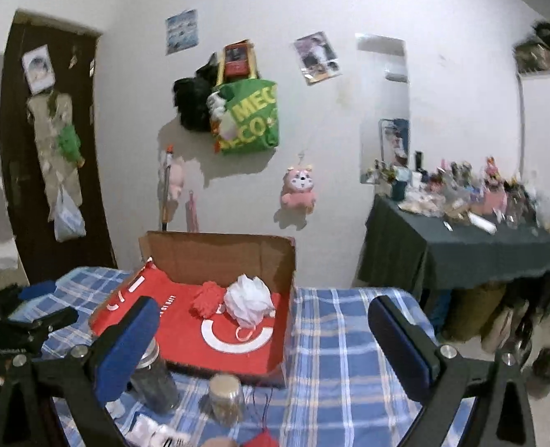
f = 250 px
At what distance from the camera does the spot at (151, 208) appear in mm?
1517 mm
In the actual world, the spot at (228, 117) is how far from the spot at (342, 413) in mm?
1200 mm
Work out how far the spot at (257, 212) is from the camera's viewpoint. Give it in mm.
1455 mm
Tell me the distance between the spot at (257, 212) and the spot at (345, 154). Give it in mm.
597 mm
